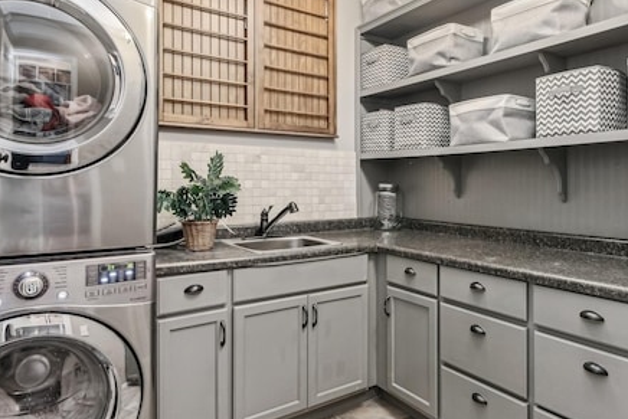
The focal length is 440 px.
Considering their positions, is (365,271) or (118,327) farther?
(365,271)

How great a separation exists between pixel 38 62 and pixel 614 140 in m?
2.01

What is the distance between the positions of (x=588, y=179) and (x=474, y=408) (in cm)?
117

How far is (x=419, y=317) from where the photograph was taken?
2144 millimetres

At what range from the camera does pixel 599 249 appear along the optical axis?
191 cm

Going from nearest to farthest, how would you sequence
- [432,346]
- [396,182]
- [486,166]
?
[432,346]
[486,166]
[396,182]

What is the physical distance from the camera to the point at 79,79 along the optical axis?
1.45m

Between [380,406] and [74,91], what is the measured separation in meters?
2.10

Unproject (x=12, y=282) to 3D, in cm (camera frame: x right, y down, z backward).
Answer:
(-86, 21, -137)

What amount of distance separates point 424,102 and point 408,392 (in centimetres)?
169

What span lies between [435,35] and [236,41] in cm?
115

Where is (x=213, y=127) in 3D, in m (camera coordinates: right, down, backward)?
(-0.55, -0.47, -2.48)

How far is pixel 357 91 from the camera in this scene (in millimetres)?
2999

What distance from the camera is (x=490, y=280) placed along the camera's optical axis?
1.75 m

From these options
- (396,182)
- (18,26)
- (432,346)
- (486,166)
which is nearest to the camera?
(18,26)

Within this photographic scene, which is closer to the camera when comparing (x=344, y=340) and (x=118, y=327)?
(x=118, y=327)

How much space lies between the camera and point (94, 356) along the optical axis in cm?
151

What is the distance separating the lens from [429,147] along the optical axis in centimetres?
249

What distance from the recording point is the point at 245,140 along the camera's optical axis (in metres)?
2.65

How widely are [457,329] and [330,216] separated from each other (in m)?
1.25

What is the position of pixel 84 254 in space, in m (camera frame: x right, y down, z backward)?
(-0.72, 0.14, -1.48)

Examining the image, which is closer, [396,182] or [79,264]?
[79,264]

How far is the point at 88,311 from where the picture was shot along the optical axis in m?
1.47
